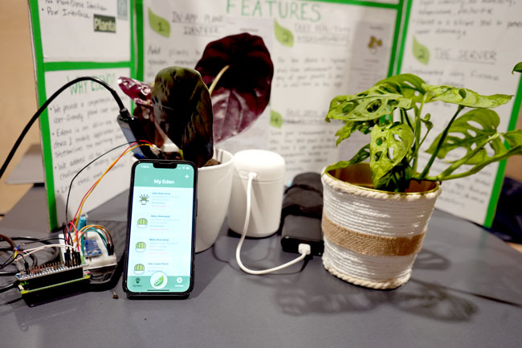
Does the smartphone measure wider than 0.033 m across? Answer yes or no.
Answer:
yes
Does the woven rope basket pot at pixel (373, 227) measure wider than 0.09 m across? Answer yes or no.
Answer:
yes
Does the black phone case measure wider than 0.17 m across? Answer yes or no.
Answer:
no
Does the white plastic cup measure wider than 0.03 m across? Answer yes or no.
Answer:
yes
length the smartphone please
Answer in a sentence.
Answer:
I'd say 0.148 m.
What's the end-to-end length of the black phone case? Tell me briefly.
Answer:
Somewhere around 0.146 m.
